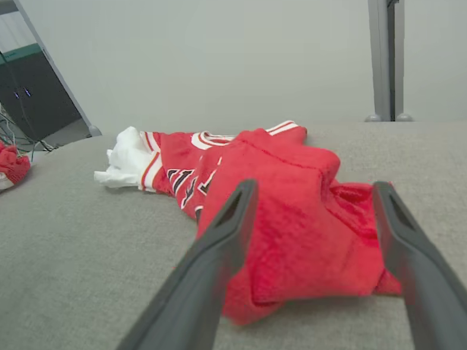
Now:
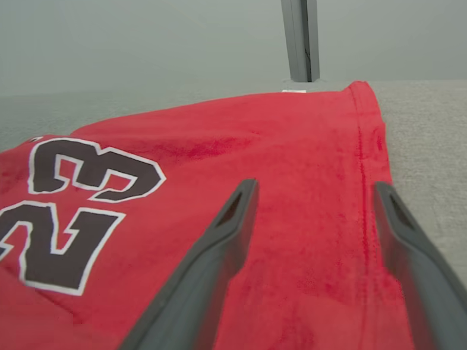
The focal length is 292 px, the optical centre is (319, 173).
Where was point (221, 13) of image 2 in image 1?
[317, 58]
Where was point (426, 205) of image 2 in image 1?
out of view
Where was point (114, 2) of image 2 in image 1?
[229, 50]
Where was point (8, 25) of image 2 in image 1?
[141, 68]
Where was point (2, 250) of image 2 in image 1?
hidden
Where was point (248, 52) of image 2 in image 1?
[337, 90]
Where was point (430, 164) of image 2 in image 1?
out of view
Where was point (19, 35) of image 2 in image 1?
[149, 76]
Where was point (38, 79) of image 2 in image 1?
[159, 112]
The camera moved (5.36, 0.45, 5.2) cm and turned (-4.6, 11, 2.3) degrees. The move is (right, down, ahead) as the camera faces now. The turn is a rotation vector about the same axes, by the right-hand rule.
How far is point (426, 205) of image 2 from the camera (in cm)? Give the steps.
Match in image 1: out of view, so can't triangulate
Estimated depth ~ 16.5 cm
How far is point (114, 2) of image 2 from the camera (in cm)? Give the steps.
Match in image 1: (229, 50)
Lens distortion: too large to triangulate
Estimated depth ~ 56.5 cm
